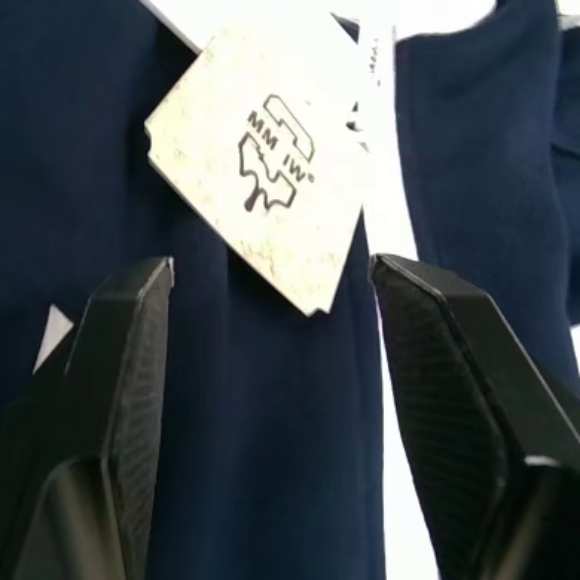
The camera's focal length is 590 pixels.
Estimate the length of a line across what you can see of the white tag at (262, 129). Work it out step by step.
Physical span ~ 5.8 cm
Opposite edges: (197, 61), (354, 225)
Apparent span = sqrt((354 - 197)**2 + (225 - 61)**2) = 227 px
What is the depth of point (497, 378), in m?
0.064
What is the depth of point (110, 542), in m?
0.063
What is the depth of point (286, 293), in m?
0.132
